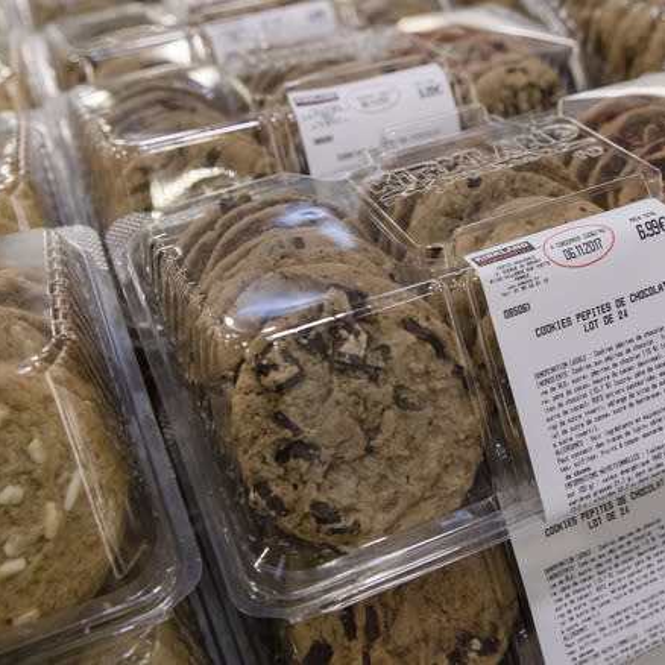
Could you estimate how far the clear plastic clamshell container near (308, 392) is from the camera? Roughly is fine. About 46 centimeters.
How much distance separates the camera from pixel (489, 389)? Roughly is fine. About 49 centimeters.
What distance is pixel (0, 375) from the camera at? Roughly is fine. About 44 centimeters.
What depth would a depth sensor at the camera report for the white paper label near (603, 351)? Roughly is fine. About 48 centimeters.
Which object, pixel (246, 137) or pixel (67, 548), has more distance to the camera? Pixel (246, 137).
